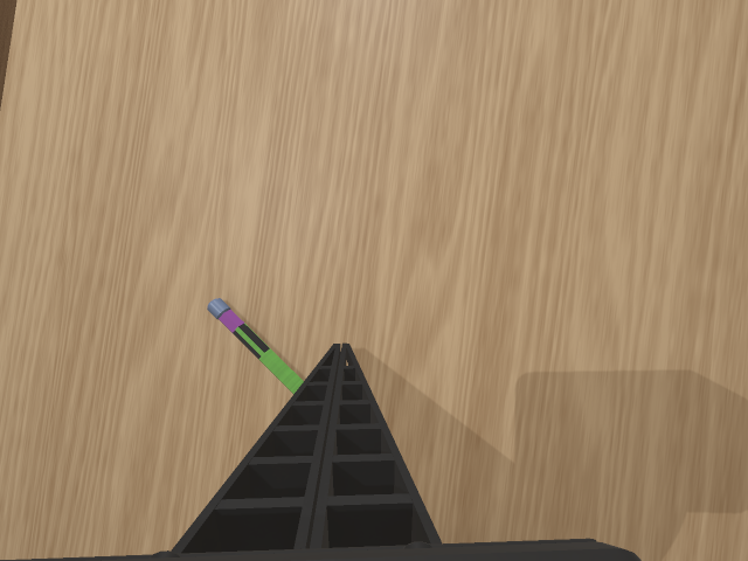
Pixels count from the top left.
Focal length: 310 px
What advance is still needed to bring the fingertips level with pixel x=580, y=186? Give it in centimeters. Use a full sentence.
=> Looking down the gripper's axis, the fingertips are behind pixel x=580, y=186 by 1.7 centimeters.
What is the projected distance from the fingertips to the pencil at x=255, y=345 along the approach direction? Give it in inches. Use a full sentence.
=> The axial distance from the jaws to the pencil at x=255, y=345 is 0.4 inches.
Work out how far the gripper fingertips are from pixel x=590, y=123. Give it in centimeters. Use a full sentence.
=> The separation between the fingertips and pixel x=590, y=123 measures 14.5 centimeters.
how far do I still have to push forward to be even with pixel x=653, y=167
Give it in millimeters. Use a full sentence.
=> In the gripper's forward direction, the gap from the tips to pixel x=653, y=167 measures 14 millimeters.
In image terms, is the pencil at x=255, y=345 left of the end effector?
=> yes
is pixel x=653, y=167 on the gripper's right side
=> yes
